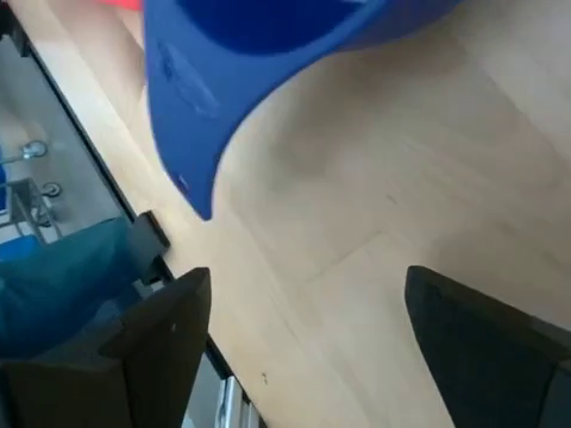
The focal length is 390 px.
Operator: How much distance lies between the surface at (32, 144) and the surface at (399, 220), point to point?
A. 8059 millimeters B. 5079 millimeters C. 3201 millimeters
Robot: C.
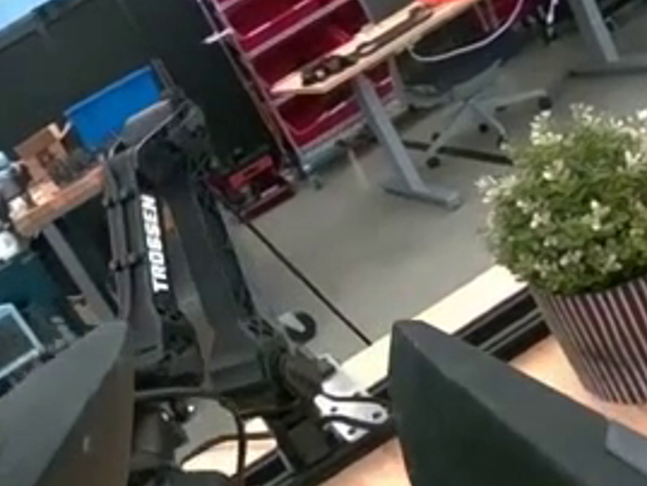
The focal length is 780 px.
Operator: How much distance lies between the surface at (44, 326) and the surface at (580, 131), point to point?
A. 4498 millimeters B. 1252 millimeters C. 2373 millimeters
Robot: C.
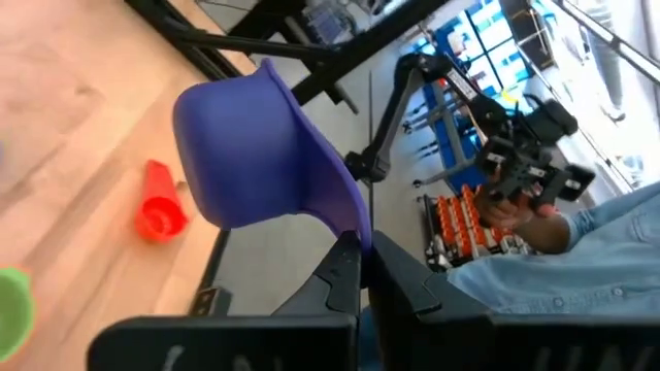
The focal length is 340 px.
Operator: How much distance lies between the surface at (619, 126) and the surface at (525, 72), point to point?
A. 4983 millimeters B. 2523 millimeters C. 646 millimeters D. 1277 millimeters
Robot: D.
